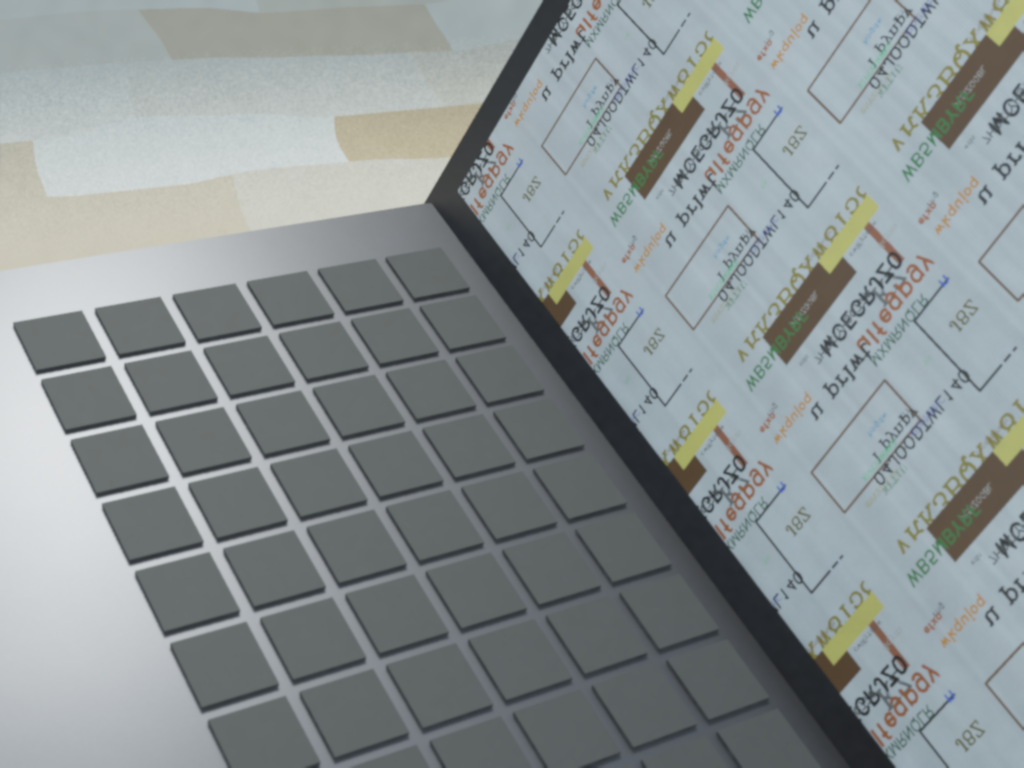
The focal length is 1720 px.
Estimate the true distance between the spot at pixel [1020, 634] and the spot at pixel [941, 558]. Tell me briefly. Somewhere around 2.2 cm.
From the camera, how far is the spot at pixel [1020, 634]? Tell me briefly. 32.4 cm or so.
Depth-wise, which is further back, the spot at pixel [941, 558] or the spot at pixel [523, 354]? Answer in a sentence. That's the spot at pixel [523, 354].
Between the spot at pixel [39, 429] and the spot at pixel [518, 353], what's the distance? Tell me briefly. approx 11.7 cm
